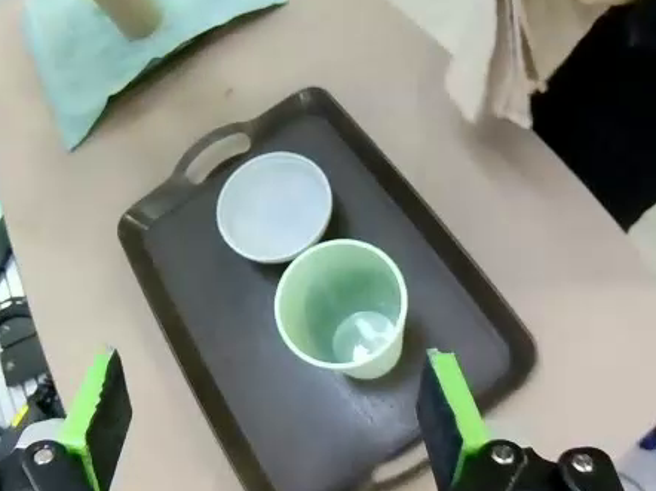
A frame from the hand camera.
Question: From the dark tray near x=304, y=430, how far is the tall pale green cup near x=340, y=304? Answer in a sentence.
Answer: My estimate is 12.8cm.

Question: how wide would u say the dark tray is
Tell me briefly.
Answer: 28.5cm, roughly.

